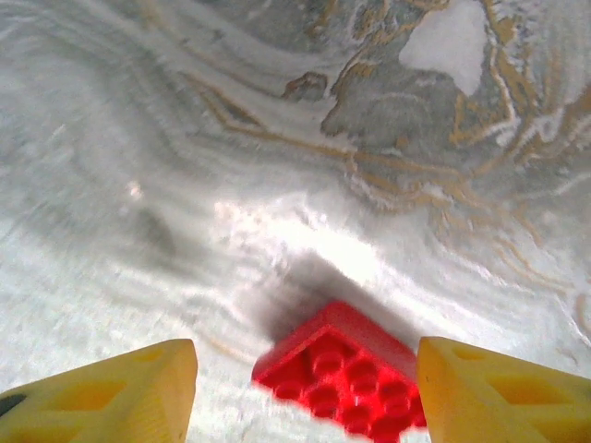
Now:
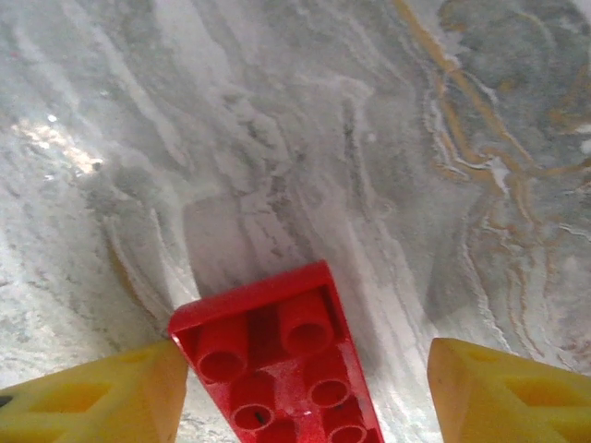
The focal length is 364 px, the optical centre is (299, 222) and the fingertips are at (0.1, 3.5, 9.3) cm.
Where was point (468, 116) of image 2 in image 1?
[385, 172]
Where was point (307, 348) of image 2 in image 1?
[330, 372]
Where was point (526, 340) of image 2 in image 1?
[547, 282]
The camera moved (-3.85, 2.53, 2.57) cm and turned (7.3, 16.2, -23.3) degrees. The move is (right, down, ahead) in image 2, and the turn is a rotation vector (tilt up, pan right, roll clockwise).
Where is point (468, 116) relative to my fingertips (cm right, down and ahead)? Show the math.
In image 1: (385, 172)
Lens distortion: small
Without the rotation = (385, 172) rotated by (-7.3, -16.2, 23.3) degrees = (286, 235)
Parallax in x = 286 − 468 = -182 px
Pixels from centre = 286 − 299 = -13 px
Depth = (focal length × move right − pixels from centre × move ahead) / parallax = (364 × (-3.85) − (-13) × 2.57) / (-182) = (-1401.4 − (-33.41)) / (-182) = -1367.99 / (-182) = 7.5 cm
Right of the camera = (x − centre x) × depth / focal length = (468 − 299) × 7.5 / 364 = 3.5 cm
Down from the camera = (y − centre y) × depth / focal length = (116 − 222) × 7.5 / 364 = -2.2 cm
From the fingertips = (right, down, depth) − fingertips = (3.5, -2.2, 7.5) − (0.1, 3.5, 9.3) = (3.4, -5.7, -1.8) cm
Between the fingers? no
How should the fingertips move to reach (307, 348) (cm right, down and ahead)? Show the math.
In image 1: (330, 372)
Lens distortion: small
Without the rotation = (330, 372) rotated by (-7.3, -16.2, 23.3) degrees = (148, 414)
Parallax in x = 148 − 307 = -159 px
Pixels from centre = 148 − 299 = -151 px
Depth = (focal length × move right − pixels from centre × move ahead) / parallax = (364 × (-3.85) − (-151) × 2.57) / (-159) = (-1401.4 − (-388.07)) / (-159) = -1013.33 / (-159) = 6.4 cm
Right of the camera = (x − centre x) × depth / focal length = (307 − 299) × 6.4 / 364 = 0.1 cm
Down from the camera = (y − centre y) × depth / focal length = (348 − 222) × 6.4 / 364 = 2.2 cm
From the fingertips = (right, down, depth) − fingertips = (0.1, 2.2, 6.4) − (0.1, 3.5, 9.3) = (0.0, -1.3, -2.9) cm
Between the fingers? no
